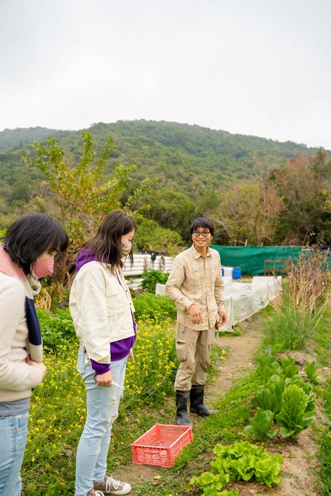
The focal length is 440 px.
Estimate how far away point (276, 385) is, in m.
3.736
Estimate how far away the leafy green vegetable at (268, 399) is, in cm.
365.6
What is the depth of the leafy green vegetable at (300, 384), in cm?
397.1
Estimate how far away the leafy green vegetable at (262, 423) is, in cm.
336.7
